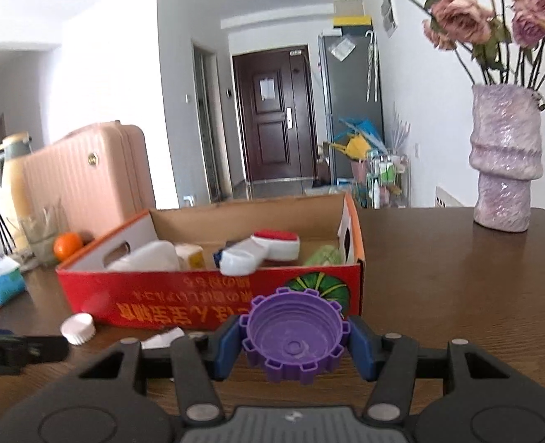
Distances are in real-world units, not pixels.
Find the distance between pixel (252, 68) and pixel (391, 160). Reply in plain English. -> Roughly 3.47 m in a straight line.
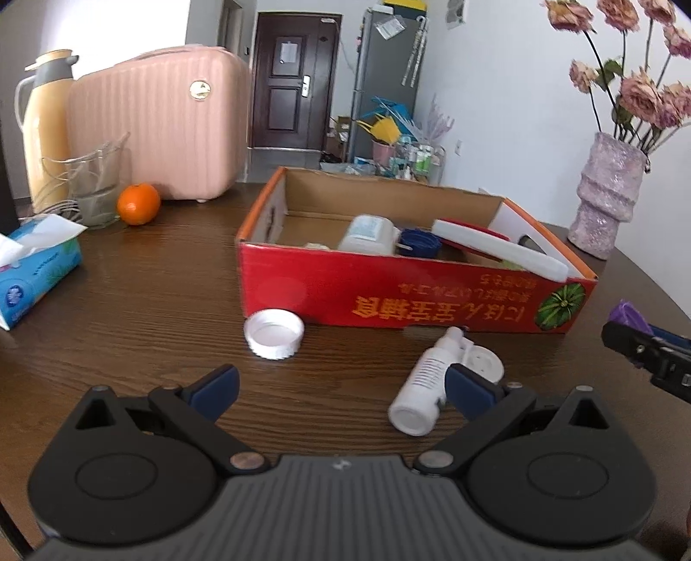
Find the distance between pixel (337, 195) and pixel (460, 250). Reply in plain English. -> Roughly 0.18 m in a straight line.
